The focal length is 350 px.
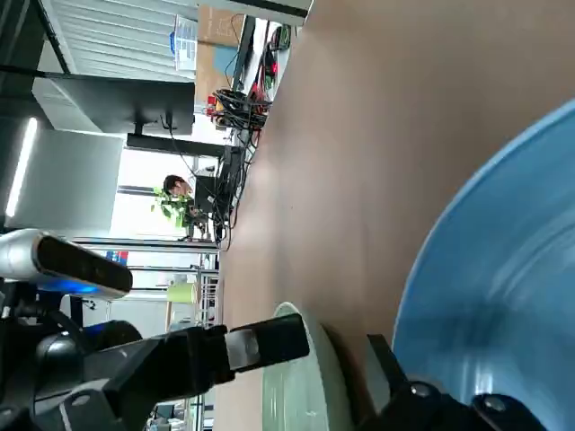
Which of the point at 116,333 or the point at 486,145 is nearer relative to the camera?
the point at 486,145

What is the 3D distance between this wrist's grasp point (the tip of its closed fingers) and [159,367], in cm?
4.8

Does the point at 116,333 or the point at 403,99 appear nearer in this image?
the point at 403,99

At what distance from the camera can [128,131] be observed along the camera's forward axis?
3.591ft

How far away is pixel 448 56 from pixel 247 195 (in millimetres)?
648

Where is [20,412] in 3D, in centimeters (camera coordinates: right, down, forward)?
(-7.1, 5.2, 9.2)

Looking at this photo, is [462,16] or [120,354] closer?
[462,16]

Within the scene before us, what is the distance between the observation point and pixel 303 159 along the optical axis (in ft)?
1.271

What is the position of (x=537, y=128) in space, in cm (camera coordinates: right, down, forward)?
(6.6, -2.3, 9.1)

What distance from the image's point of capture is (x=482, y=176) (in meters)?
0.107

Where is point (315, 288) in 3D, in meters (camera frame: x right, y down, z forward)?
(0.025, 0.065, 0.317)

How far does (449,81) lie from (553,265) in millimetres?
96

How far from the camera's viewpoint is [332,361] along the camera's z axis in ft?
0.759

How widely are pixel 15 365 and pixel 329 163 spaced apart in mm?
258

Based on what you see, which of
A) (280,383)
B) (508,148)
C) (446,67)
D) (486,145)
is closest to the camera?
(508,148)

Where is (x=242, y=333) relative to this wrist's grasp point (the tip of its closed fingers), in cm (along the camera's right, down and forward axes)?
(-1.9, 1.4, 5.0)

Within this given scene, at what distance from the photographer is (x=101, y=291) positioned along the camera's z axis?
24.2 centimetres

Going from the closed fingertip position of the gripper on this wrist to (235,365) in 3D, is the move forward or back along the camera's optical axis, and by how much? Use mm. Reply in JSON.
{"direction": "forward", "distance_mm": 44}

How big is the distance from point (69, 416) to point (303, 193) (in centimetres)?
30.7

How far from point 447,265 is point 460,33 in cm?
10.8

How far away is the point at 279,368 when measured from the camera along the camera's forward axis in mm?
366

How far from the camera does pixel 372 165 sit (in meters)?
0.231

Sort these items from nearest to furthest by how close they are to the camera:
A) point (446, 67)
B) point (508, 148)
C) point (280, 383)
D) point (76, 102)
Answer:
1. point (508, 148)
2. point (446, 67)
3. point (280, 383)
4. point (76, 102)

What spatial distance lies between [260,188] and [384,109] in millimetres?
435

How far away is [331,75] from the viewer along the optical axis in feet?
1.047

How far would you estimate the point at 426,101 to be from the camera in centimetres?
17.9

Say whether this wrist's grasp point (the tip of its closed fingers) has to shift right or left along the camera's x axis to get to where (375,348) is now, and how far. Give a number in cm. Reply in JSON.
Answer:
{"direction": "right", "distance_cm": 4.0}
